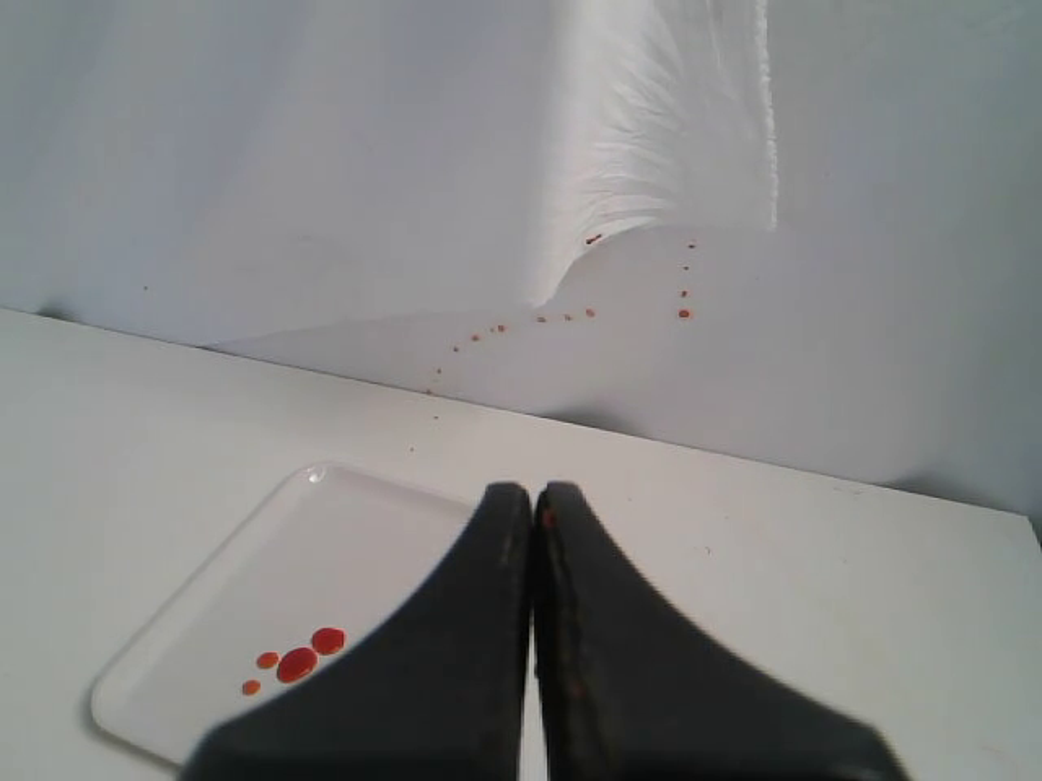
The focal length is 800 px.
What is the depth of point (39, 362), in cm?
80.5
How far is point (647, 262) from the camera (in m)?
0.679
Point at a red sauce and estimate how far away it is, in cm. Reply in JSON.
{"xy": [298, 663], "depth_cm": 53.2}
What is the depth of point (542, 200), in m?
0.589
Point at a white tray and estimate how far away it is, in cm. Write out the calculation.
Location: (342, 544)
Edges: (143, 748), (397, 485)
Span in pixels = sqrt((397 - 143)^2 + (748 - 485)^2) = 366 px
Physical span: about 26.5 cm
Depth = focal length * physical span / span in pixels = 800 * 26.5 / 366 = 57.9 cm
